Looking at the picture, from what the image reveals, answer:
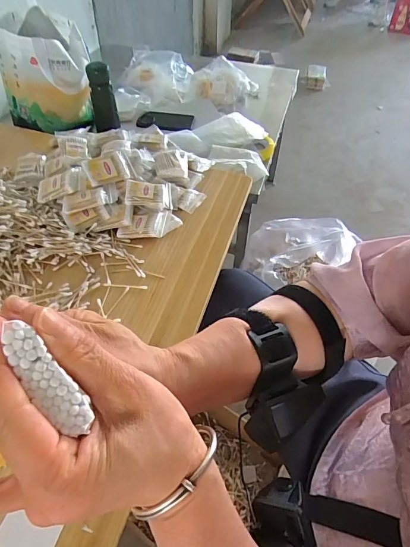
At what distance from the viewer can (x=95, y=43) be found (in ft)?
4.507

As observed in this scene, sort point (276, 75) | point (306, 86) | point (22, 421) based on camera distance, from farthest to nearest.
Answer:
1. point (306, 86)
2. point (276, 75)
3. point (22, 421)

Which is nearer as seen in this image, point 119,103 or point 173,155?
point 173,155

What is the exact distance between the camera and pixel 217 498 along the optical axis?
19.4 centimetres

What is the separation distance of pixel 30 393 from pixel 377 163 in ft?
6.066

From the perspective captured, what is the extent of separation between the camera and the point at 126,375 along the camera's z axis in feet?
0.598

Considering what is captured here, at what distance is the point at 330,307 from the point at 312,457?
0.721 feet

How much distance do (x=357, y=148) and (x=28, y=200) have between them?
158.5 cm

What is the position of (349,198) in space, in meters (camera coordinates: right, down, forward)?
(0.604, -0.315, 1.544)

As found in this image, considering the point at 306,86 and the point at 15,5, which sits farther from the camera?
the point at 306,86

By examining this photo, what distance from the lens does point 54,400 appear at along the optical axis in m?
0.164

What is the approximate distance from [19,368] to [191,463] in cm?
9.9

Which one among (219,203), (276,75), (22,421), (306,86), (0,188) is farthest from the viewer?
(306,86)

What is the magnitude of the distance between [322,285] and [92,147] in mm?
619

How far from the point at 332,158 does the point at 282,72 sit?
1.898 feet

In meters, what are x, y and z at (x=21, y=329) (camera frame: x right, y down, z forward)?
(-0.082, 0.025, 0.165)

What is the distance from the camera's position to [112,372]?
179 millimetres

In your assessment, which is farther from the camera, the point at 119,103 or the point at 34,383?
the point at 119,103

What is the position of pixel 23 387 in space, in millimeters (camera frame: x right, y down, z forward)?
(-79, 50, 161)

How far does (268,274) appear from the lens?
0.914 meters

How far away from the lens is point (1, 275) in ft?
1.972

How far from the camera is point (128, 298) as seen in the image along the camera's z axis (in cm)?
60.0

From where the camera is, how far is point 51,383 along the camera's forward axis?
0.165 m
